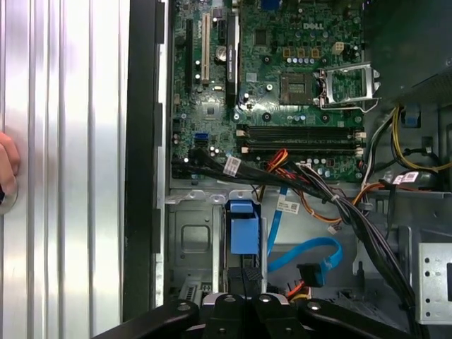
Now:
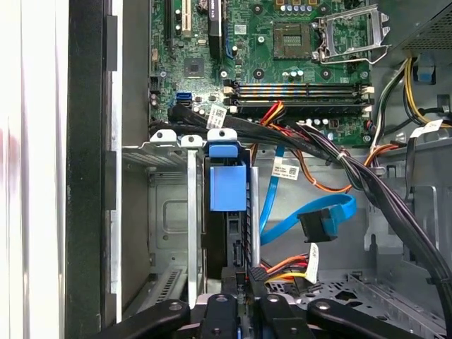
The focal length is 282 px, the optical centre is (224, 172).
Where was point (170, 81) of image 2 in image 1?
[189, 122]
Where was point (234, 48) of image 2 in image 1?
[246, 95]
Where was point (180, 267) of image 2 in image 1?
[195, 282]
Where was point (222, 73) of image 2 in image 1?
[235, 115]
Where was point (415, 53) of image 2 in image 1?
[402, 104]
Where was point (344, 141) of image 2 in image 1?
[339, 177]
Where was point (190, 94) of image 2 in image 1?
[207, 134]
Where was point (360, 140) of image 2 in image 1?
[353, 177]
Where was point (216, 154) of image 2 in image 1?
[236, 210]
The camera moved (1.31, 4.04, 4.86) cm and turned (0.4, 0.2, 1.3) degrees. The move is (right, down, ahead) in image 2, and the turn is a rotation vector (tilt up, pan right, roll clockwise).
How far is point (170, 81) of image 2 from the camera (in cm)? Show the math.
In image 1: (189, 122)
Lens distortion: small
With the camera's turn undone = (189, 122) rotated by (-0.4, -0.2, -1.3) degrees = (187, 125)
Disparity in y = 125 - 81 = 44 px
Pixels from centre = 125 - 172 = -47 px
Depth = (focal length * move down - pixels from centre * move ahead) / disparity = (282 * 4.04 - (-47) * 4.86) / 44 = (1139.28 - (-228.42)) / 44 = 1367.7 / 44 = 31.1 cm
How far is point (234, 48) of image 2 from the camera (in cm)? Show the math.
In image 1: (246, 95)
Lens distortion: small
With the camera's turn undone = (246, 95) rotated by (-0.4, -0.2, -1.3) degrees = (243, 97)
Disparity in y = 97 - 48 = 49 px
Pixels from centre = 97 - 172 = -75 px
Depth = (focal length * move down - pixels from centre * move ahead) / disparity = (282 * 4.04 - (-75) * 4.86) / 49 = (1139.28 - (-364.5)) / 49 = 1503.78 / 49 = 30.7 cm
